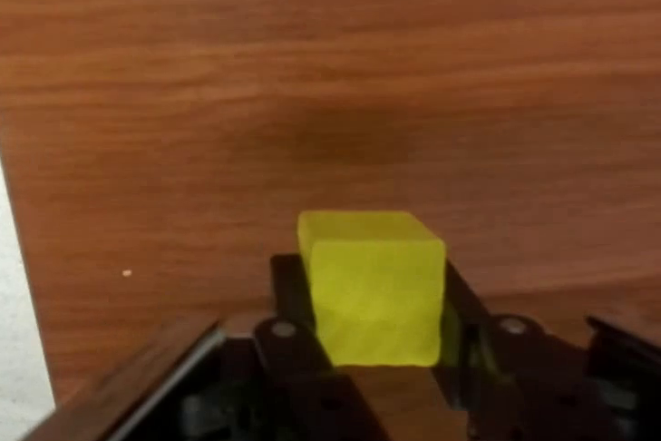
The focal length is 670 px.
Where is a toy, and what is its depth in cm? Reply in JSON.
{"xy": [378, 303], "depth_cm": 14.3}
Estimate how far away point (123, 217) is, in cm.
21.1
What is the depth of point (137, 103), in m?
0.196
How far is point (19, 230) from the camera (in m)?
0.216
